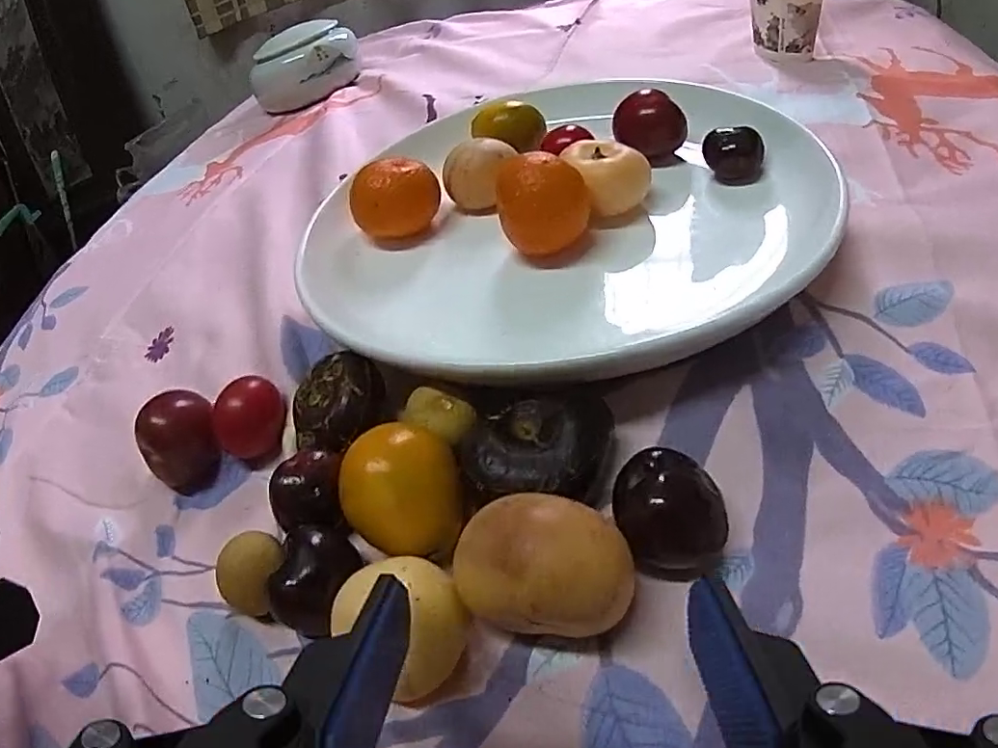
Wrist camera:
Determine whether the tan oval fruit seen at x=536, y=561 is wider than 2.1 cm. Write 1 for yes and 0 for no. 1
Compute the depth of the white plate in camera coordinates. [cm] 23.3 cm
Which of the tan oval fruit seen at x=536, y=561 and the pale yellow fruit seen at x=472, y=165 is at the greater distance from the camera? The pale yellow fruit
